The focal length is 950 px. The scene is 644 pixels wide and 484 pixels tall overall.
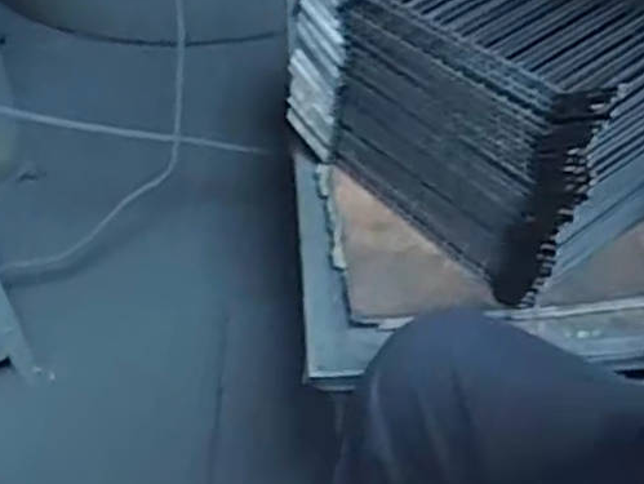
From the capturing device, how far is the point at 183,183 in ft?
4.30

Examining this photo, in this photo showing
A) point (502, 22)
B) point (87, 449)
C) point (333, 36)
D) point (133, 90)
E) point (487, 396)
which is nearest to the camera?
point (487, 396)

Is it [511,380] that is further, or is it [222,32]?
[222,32]

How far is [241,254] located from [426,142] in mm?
660

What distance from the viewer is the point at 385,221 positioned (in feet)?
2.58

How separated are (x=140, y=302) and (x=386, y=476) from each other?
780 millimetres

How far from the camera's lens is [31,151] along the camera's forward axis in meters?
1.53

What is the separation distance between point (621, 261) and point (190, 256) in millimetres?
710

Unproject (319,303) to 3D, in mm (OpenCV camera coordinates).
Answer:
(-2, 48, 741)

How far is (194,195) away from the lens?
1317mm

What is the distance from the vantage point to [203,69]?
66.95 inches

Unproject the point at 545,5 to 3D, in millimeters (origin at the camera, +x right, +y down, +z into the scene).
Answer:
(158, -167, 669)

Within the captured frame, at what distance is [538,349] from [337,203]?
250 mm

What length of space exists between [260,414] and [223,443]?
53mm

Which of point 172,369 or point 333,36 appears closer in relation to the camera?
point 333,36

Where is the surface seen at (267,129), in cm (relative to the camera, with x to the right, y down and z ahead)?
(-10.2, -21.0, 176.0)

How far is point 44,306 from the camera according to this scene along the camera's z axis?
125.9 centimetres

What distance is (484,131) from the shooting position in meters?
0.67

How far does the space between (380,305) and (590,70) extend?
23.1 cm

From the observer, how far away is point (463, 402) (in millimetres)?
581

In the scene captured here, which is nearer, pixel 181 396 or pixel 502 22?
pixel 502 22

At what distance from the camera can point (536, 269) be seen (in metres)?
0.69

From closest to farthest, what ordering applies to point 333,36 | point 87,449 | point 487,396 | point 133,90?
point 487,396 → point 333,36 → point 87,449 → point 133,90
